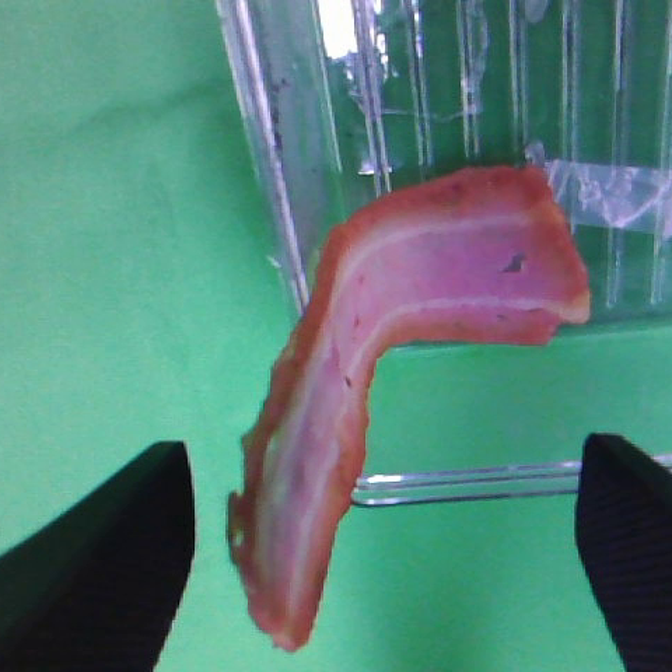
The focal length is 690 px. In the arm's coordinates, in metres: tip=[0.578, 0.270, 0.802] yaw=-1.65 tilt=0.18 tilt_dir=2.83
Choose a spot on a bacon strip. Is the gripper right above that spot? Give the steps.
Bacon strip: at (464, 255)
Going straight down, the gripper lands at: (389, 313)
Offset right in the picture: about 0.017 m
Offset up in the picture: about 0.013 m
Picture right, in the arm's axes = (cos(yaw), sin(yaw)) = (cos(-1.65), sin(-1.65)) = (-0.079, -0.997)
Picture up, in the arm's axes = (-sin(yaw), cos(yaw)) = (0.997, -0.079)
Move = offset right * picture right + offset up * picture up = 0.017 * (-0.079, -0.997) + 0.013 * (0.997, -0.079) = (0.012, -0.018) m
Target = tip + move = (0.578, 0.270) + (0.012, -0.018) = (0.590, 0.252) m
Distance to move = sqrt(0.012^2 + (-0.018)^2) = 0.022 m
Lined up (within 0.02 m)? 0.022 >= 0.02, so no
